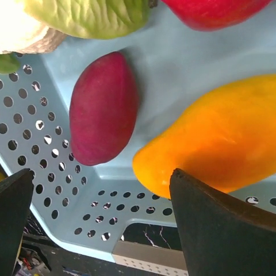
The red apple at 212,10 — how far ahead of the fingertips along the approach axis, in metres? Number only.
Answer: 0.011
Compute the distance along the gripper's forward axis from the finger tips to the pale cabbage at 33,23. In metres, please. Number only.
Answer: 0.033
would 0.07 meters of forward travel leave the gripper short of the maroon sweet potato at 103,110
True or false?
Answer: false
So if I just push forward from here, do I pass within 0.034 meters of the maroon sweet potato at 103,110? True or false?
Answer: true
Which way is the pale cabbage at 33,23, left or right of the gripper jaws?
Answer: left
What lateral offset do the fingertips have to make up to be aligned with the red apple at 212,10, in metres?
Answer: right by 0.041
